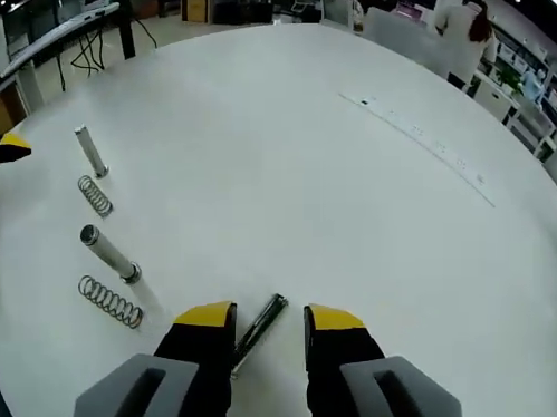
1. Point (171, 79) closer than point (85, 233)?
No
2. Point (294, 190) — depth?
About 20.1 cm
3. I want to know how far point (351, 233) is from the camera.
About 18.2 cm
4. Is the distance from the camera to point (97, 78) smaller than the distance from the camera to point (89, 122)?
No
